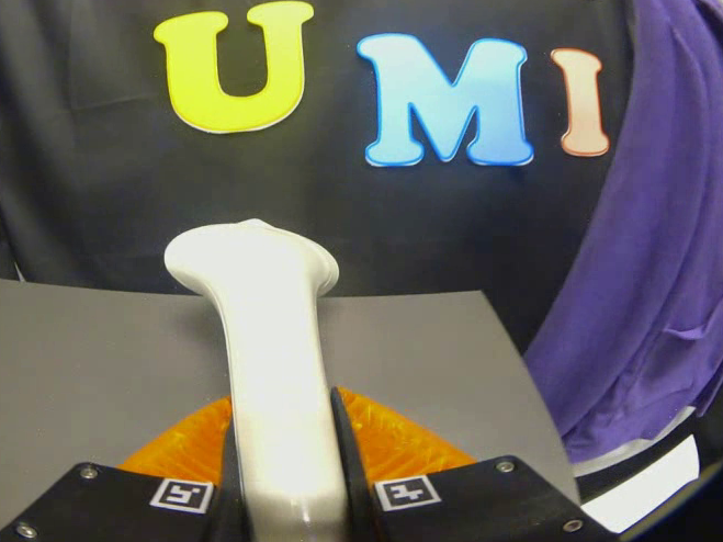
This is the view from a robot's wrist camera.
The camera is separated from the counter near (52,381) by 168 millimeters.
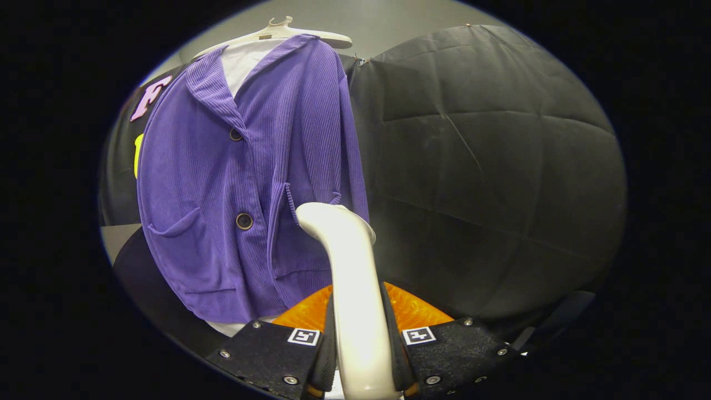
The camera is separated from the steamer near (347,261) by 125 millimeters.
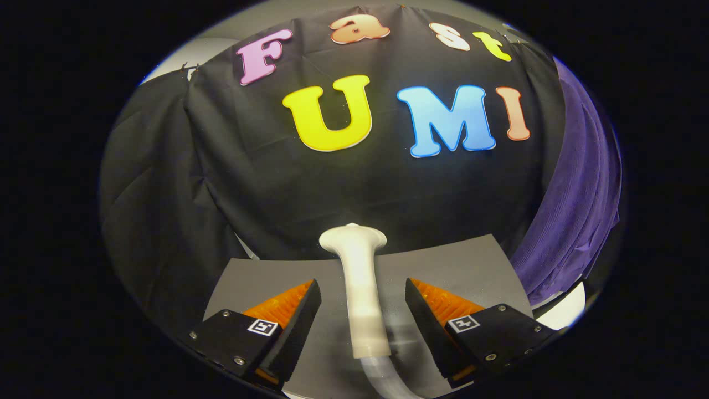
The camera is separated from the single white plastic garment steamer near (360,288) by 192 millimeters.
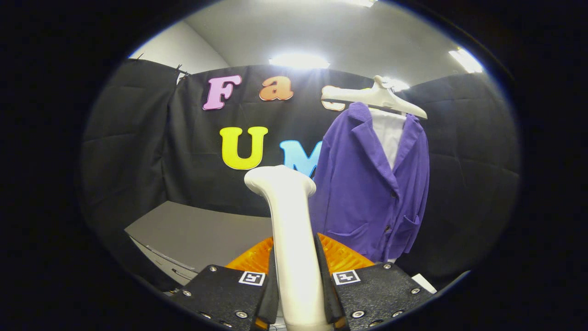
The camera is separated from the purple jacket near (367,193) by 356 millimeters.
